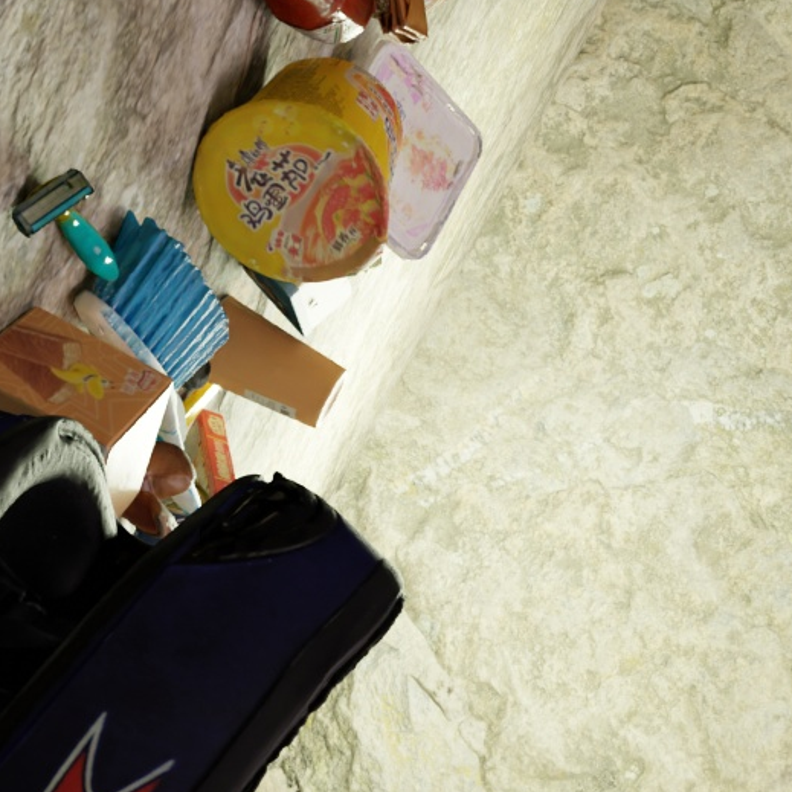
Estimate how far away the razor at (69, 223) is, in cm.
76.5
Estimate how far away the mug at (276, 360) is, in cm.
120.5
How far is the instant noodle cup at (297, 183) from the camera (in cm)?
97.2
